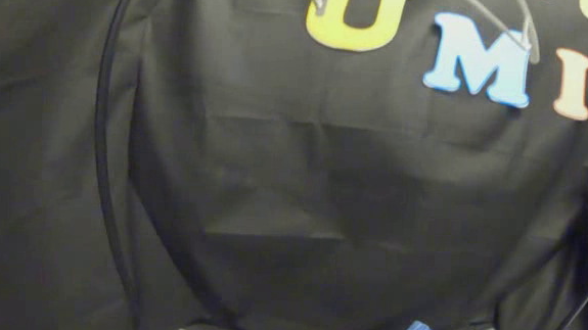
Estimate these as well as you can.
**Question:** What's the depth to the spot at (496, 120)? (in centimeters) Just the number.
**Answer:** 84.7

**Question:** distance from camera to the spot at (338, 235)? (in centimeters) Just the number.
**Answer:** 98.8

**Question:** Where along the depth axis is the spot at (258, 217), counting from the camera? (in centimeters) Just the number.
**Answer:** 102.0

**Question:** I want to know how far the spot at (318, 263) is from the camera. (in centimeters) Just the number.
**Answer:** 102.0

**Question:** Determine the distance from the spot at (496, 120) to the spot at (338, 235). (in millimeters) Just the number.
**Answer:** 644

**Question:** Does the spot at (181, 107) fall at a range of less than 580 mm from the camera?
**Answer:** No

